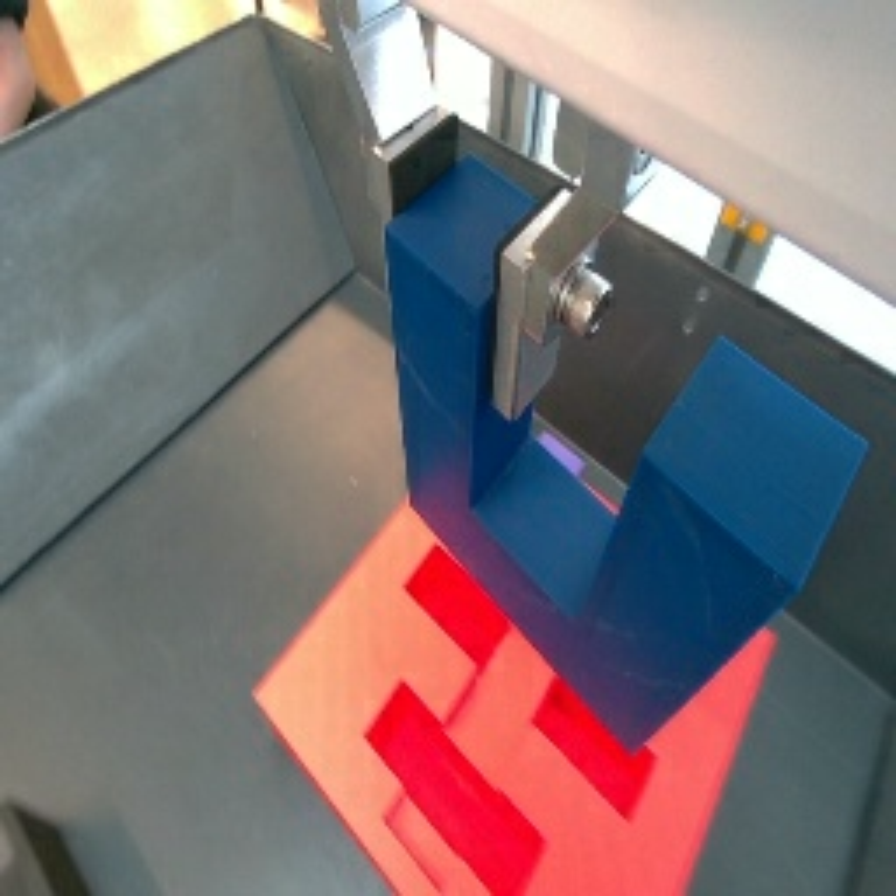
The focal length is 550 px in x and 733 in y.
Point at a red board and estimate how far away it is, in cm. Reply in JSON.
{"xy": [435, 733], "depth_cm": 32.1}
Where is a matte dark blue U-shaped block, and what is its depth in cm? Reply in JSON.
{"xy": [736, 495], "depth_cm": 10.3}
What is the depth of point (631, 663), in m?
0.15
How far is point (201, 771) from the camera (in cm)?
35.3
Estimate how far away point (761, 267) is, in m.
0.40
